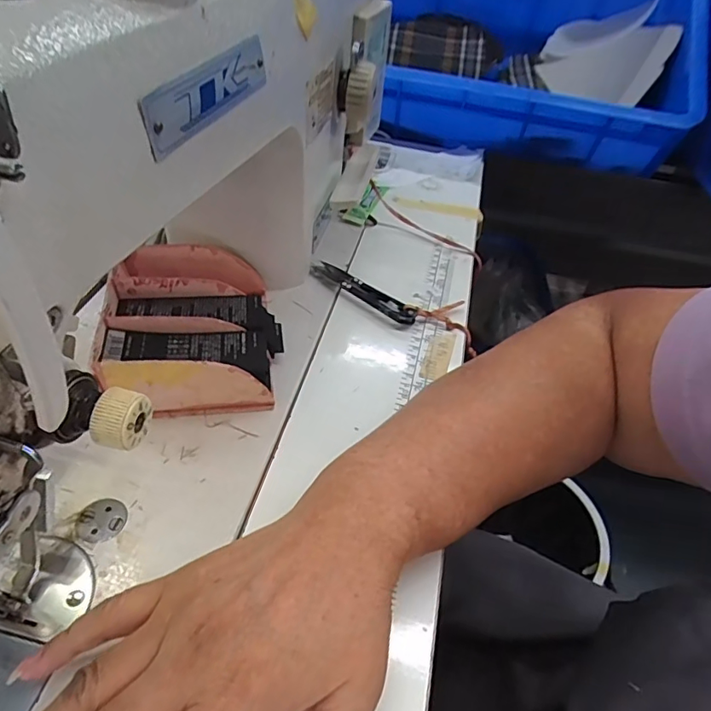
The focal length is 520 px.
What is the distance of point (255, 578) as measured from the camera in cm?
21.9

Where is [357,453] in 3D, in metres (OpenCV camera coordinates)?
(0.001, 0.050, 0.262)

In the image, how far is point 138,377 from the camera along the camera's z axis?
0.294 metres

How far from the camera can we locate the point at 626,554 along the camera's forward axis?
101.0 cm

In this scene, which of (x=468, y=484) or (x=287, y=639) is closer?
(x=287, y=639)

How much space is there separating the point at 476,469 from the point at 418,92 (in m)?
0.529

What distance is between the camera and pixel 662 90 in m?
0.591

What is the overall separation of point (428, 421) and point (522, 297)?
72.5 centimetres

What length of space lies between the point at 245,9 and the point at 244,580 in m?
0.291

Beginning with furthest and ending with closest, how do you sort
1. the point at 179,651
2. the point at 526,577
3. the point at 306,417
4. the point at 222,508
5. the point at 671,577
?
the point at 671,577 > the point at 526,577 > the point at 306,417 > the point at 222,508 > the point at 179,651

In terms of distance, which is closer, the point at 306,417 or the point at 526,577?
the point at 306,417

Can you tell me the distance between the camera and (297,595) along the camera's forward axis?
211mm

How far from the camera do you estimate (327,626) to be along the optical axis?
20.6 centimetres

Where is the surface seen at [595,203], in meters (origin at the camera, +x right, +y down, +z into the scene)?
(0.323, -0.205, 0.694)

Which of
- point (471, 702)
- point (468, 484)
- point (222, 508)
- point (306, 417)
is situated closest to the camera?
point (468, 484)

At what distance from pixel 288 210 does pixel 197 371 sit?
0.504 ft

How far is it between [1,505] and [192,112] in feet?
0.533

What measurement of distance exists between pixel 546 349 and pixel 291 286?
8.58 inches

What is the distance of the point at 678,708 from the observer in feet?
0.713

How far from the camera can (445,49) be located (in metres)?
0.840

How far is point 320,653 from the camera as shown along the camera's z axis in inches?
7.85

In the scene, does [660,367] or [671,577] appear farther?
[671,577]

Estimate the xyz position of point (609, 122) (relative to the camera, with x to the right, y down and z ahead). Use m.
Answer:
(0.292, -0.267, 0.591)
